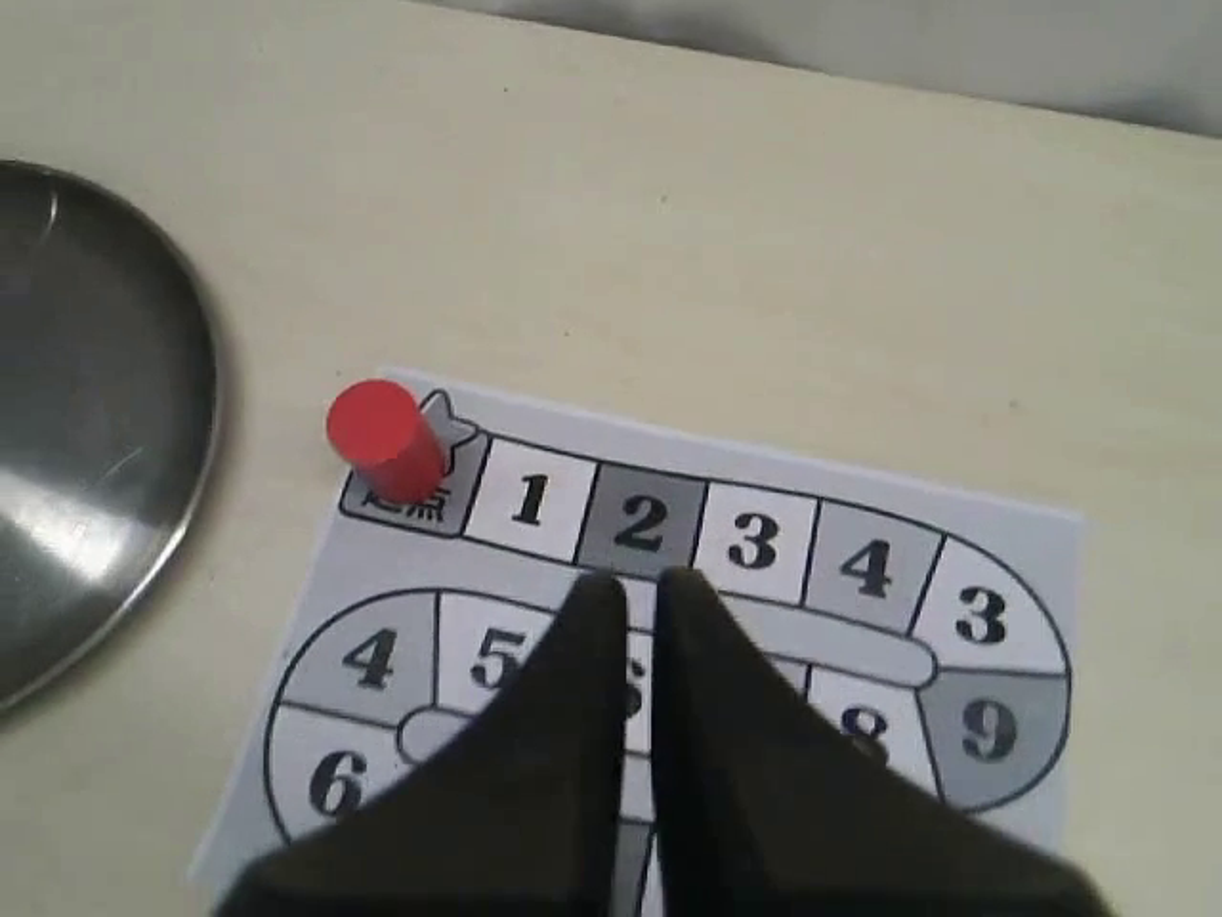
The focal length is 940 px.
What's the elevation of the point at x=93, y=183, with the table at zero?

Roughly 15 mm

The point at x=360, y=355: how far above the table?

Roughly 0 mm

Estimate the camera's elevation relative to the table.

Roughly 370 mm

